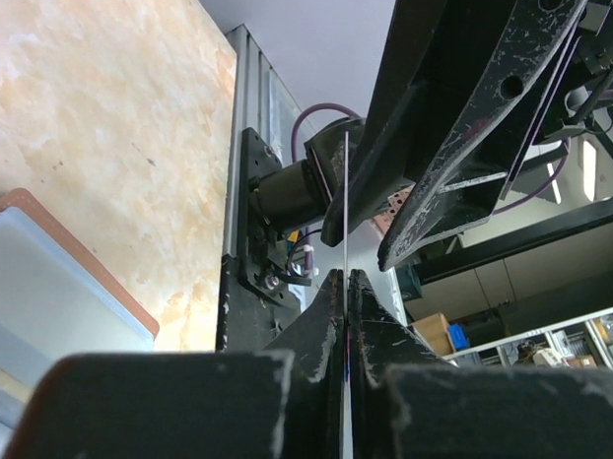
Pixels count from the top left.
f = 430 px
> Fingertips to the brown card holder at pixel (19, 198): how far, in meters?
About 0.160 metres.
